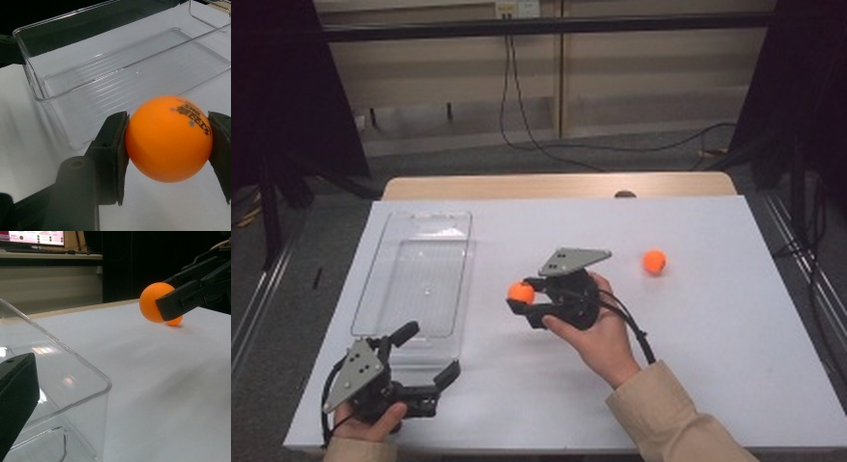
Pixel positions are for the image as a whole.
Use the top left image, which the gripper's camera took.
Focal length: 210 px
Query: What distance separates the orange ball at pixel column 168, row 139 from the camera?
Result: 7.5cm
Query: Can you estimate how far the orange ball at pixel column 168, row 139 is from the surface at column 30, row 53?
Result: 27.6cm
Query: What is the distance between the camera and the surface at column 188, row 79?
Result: 27.0cm
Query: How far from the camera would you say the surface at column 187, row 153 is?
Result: 7.5cm
